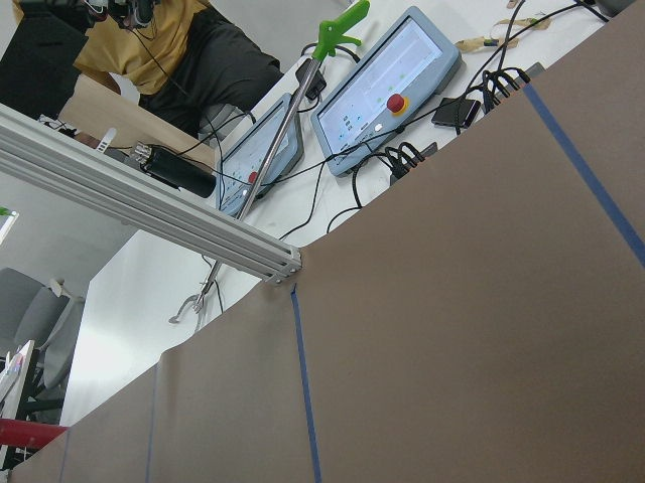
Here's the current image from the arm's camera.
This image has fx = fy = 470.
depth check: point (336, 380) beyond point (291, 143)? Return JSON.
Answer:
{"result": false}
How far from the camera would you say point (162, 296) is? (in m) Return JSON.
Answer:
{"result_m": 1.256}
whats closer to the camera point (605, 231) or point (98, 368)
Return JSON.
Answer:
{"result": "point (605, 231)"}
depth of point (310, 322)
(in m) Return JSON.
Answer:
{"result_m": 0.637}
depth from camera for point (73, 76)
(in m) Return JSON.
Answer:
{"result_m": 1.114}
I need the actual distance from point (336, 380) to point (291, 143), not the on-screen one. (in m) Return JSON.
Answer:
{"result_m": 0.591}
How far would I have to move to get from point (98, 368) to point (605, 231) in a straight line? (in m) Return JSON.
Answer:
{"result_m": 1.398}
